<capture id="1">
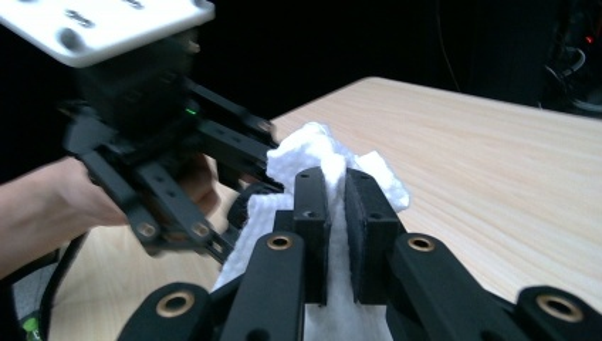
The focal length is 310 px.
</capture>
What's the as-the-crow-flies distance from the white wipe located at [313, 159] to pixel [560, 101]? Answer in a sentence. My estimate is 169.8cm.
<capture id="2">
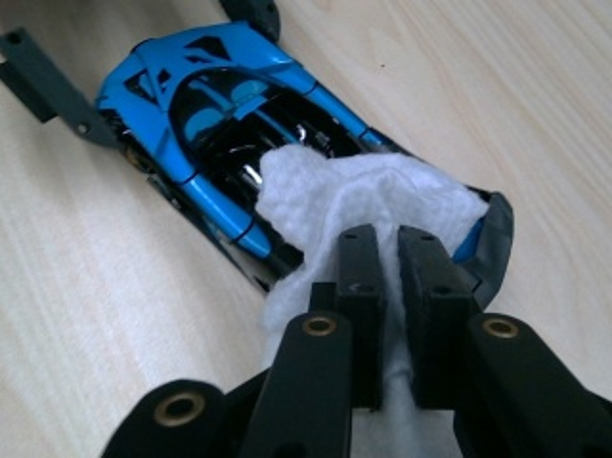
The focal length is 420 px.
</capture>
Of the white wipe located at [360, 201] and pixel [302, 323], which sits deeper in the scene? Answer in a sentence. The white wipe located at [360, 201] is further away.
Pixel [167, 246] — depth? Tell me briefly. 14.5cm from the camera.
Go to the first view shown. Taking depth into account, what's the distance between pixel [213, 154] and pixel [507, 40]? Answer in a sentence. My estimate is 145.1cm.
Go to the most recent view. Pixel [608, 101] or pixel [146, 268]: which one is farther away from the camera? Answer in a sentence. Pixel [608, 101] is more distant.
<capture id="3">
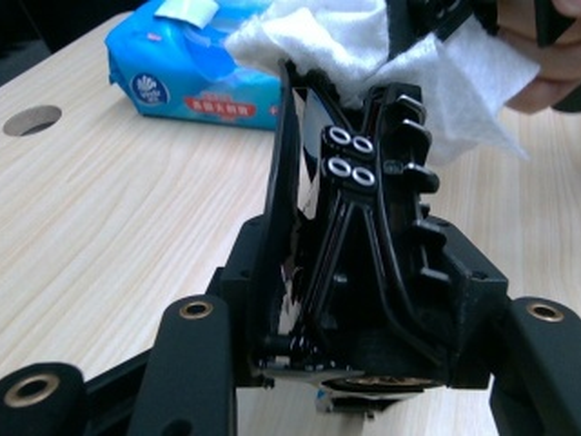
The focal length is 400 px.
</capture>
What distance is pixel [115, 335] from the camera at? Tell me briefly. About 21.4cm.
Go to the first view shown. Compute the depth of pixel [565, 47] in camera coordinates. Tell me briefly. 123.9cm from the camera.
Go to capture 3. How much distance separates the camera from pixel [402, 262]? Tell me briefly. 7.4cm or so.
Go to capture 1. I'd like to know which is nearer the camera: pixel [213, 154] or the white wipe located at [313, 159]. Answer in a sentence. I'd say the white wipe located at [313, 159].
